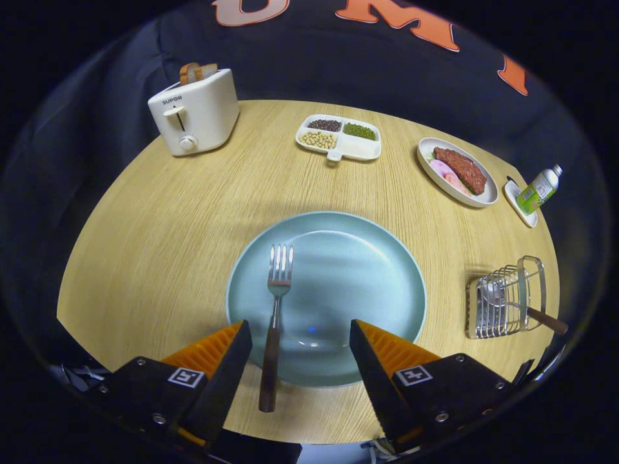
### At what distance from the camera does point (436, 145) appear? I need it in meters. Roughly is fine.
0.36 m

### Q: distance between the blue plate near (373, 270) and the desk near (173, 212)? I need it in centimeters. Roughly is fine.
28 cm

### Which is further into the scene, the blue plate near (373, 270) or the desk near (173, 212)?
The desk

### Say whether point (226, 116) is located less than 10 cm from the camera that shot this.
No

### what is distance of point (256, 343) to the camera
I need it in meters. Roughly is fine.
0.17 m

